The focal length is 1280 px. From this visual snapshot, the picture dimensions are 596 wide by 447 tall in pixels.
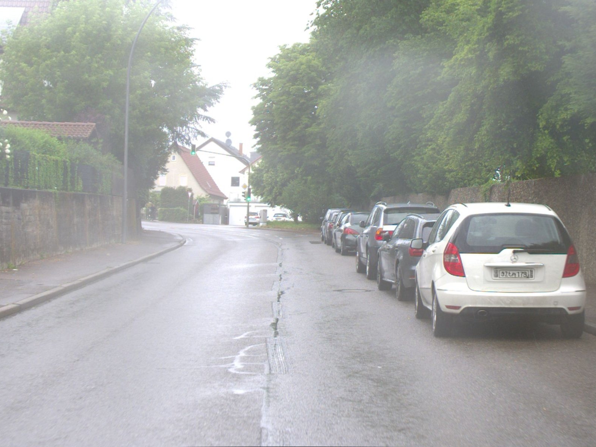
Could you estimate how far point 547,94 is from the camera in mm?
25754

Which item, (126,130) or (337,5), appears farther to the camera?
(337,5)

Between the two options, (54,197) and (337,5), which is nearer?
(54,197)

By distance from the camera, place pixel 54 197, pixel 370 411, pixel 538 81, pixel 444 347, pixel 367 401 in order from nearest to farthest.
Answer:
pixel 370 411 → pixel 367 401 → pixel 444 347 → pixel 538 81 → pixel 54 197

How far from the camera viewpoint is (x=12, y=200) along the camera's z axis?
27.2 m

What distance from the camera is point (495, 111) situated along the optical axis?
26.2 meters

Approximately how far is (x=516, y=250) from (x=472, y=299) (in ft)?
2.39

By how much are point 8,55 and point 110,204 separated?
673 inches

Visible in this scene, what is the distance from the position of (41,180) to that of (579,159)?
12.9m

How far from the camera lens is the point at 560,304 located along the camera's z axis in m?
14.5

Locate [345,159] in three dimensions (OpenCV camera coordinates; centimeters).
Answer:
(280, -368, 7459)

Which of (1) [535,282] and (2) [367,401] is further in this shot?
(1) [535,282]

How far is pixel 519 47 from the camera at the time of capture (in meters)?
25.1

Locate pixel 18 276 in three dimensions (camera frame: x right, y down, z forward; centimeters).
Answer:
(-543, 102, 2469)

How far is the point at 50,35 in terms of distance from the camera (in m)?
50.3

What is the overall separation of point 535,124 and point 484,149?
1605 millimetres

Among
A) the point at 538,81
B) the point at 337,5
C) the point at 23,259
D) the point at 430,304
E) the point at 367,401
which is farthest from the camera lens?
the point at 337,5

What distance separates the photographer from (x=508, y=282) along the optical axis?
14582mm

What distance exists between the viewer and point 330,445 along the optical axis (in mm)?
8216

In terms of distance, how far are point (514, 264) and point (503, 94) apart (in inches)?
480

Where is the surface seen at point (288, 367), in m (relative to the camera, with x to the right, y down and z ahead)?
(-0.09, 1.37, 12.25)

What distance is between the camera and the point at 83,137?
4230 centimetres

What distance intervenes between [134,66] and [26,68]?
4.63m
